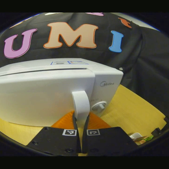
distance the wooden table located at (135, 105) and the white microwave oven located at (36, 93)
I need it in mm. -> 450
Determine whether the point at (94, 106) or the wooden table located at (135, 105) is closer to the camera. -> point at (94, 106)
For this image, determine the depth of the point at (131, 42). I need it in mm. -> 514
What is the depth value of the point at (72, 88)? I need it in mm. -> 114
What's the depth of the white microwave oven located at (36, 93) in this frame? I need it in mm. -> 100
